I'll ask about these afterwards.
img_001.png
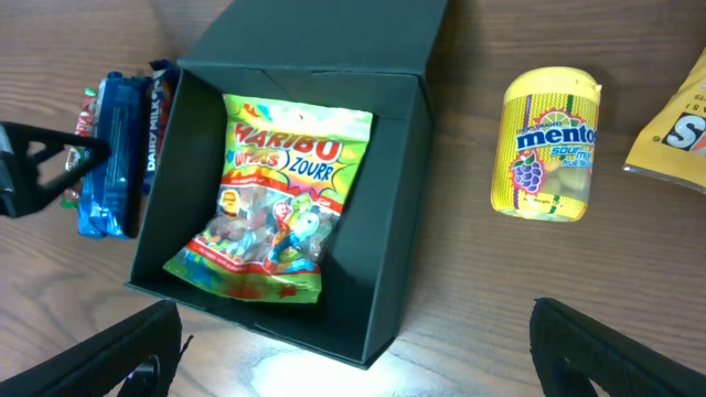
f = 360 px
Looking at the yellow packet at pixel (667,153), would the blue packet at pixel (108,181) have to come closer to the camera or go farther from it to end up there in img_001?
closer
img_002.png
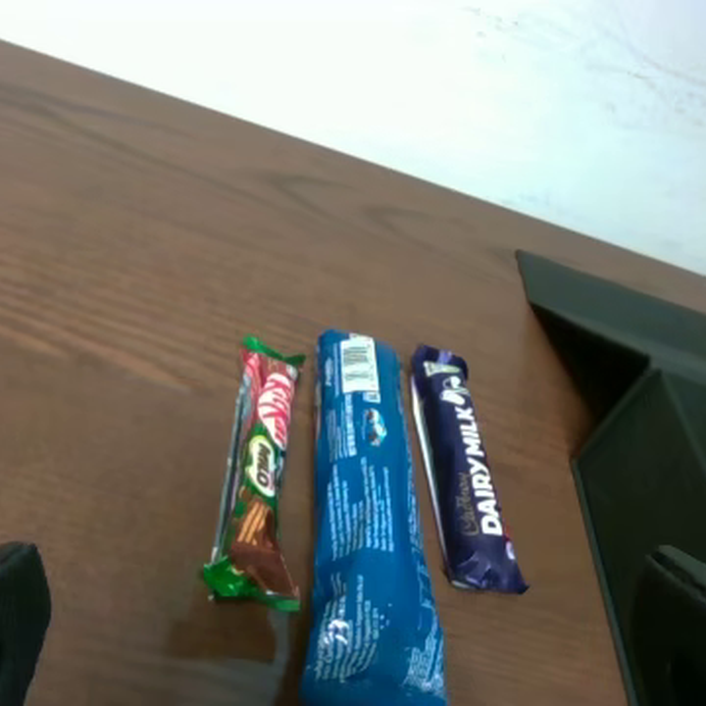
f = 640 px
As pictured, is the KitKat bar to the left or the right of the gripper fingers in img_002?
left
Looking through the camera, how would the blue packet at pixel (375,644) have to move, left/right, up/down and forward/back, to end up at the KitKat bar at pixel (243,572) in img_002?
left by 4.6 cm / up by 1.8 cm / forward by 1.9 cm
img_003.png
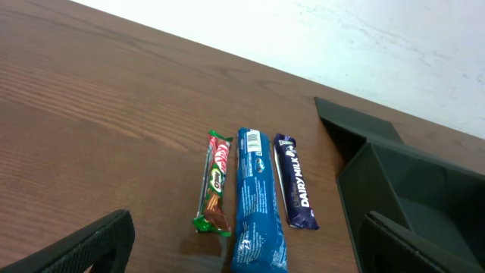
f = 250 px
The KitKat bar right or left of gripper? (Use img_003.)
left
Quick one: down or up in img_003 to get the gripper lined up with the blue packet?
down
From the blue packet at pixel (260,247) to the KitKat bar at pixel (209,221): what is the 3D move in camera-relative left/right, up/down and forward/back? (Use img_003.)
left by 4.6 cm / up by 1.7 cm / forward by 1.8 cm
